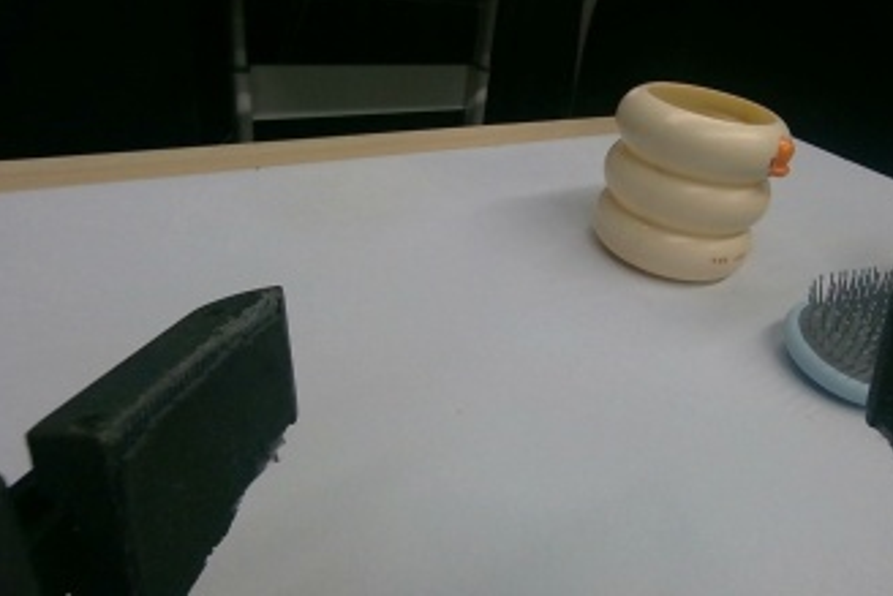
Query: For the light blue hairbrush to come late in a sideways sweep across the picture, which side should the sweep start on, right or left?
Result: Left.
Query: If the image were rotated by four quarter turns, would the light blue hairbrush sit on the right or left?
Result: Right.
